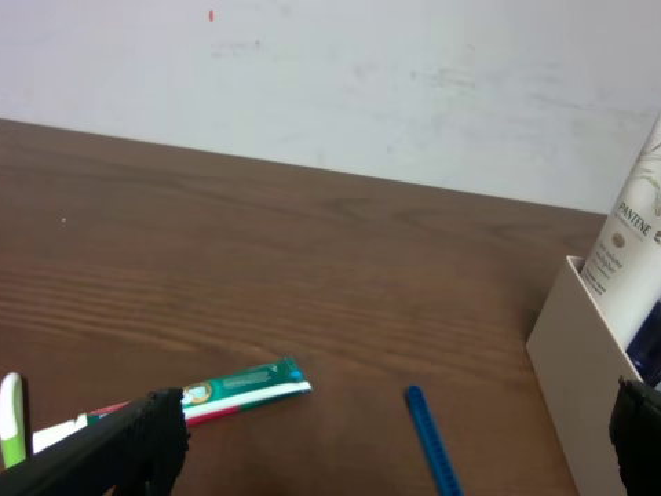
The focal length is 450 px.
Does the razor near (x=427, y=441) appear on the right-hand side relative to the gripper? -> yes
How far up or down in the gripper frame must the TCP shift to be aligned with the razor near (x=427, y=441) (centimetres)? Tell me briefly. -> 15.4 centimeters down relative to the gripper axis.
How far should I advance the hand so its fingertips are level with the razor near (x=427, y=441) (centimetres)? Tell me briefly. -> 12.3 centimeters.
